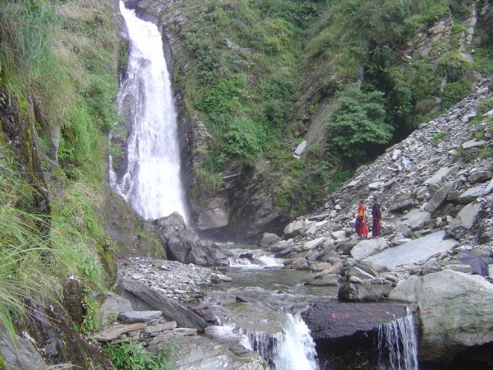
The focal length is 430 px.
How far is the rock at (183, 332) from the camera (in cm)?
585.2
